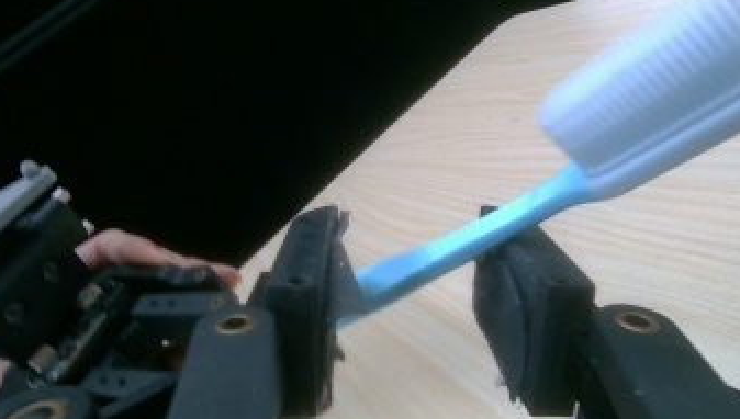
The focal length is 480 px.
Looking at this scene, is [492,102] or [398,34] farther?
[398,34]

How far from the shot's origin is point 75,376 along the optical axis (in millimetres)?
173

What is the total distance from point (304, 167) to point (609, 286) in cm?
89.8

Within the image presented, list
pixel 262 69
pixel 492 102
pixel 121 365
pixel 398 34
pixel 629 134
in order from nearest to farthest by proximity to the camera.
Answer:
pixel 629 134
pixel 121 365
pixel 492 102
pixel 262 69
pixel 398 34

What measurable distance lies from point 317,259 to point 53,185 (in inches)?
6.13

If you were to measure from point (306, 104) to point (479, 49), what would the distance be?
0.561 m

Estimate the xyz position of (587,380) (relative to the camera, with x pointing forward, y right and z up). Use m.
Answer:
(0.067, 0.031, -0.024)

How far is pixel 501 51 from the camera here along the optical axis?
531 millimetres

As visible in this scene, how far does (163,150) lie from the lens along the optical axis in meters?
0.890

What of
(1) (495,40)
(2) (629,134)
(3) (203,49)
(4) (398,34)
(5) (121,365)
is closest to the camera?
(2) (629,134)

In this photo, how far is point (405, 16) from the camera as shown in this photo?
120.6 centimetres

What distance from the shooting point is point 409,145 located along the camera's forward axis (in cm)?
48.8

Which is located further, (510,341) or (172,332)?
(172,332)

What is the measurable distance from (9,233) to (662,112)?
21.0 centimetres

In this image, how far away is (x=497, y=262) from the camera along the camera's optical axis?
0.271 ft

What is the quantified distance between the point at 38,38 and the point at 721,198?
3.079 ft

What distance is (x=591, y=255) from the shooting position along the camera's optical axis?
247mm

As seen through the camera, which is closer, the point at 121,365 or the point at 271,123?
the point at 121,365

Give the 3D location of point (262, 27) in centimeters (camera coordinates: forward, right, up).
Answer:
(99.1, -22.4, 37.9)

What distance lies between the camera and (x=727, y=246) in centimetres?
20.7

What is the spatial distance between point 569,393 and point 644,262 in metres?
0.182

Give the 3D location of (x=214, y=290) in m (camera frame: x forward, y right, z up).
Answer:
(0.191, -0.062, -0.033)

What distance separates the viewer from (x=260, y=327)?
0.216 feet
